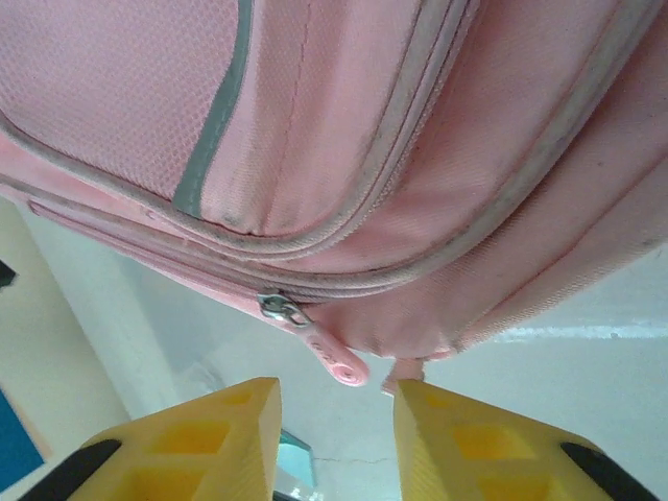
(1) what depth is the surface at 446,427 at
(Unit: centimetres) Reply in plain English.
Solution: The depth of the surface at 446,427 is 6.9 cm.
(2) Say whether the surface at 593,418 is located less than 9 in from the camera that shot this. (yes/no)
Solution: Yes.
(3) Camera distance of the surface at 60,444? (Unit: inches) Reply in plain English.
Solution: The surface at 60,444 is at a depth of 27.6 in.
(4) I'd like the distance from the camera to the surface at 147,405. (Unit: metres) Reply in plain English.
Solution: From the viewpoint of this photo, the surface at 147,405 is 0.631 m away.
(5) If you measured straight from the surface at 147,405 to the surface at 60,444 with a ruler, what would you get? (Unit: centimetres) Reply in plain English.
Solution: distance from the surface at 147,405 to the surface at 60,444 is roughly 21.9 cm
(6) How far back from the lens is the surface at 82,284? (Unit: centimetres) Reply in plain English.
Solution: The estimated depth of the surface at 82,284 from the camera is 59.8 cm.
